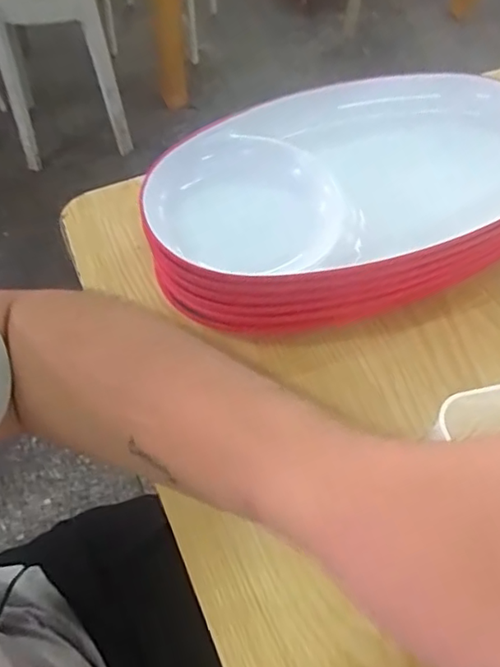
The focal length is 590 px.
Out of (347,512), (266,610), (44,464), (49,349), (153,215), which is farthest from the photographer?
(44,464)

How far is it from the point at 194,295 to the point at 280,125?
0.163 m

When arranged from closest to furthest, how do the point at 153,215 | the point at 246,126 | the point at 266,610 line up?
the point at 266,610 → the point at 153,215 → the point at 246,126

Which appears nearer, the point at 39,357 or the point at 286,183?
the point at 39,357

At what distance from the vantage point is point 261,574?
1.167 ft

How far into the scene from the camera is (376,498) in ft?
0.539

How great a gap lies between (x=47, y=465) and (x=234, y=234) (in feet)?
2.801

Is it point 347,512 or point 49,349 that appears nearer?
point 347,512

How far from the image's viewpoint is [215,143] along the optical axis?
433 mm

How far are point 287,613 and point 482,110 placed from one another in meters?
0.397

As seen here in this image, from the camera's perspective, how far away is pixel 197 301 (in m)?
0.399

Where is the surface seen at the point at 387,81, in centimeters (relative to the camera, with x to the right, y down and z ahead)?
(11.4, -20.8, 48.1)

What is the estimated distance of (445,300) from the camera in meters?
0.457

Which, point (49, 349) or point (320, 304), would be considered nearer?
point (49, 349)

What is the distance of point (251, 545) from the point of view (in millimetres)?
362

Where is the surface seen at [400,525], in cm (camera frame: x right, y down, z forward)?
(3.9, 5.0, 15.7)

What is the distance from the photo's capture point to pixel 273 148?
0.443m

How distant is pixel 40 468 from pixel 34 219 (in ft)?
2.410

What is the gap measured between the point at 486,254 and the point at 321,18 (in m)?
1.961

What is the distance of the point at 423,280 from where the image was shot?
41.1 centimetres

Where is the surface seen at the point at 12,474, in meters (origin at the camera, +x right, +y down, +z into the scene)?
(-0.457, 0.270, 1.140)

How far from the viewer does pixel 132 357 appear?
25.7cm

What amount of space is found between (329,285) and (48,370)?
0.186 metres
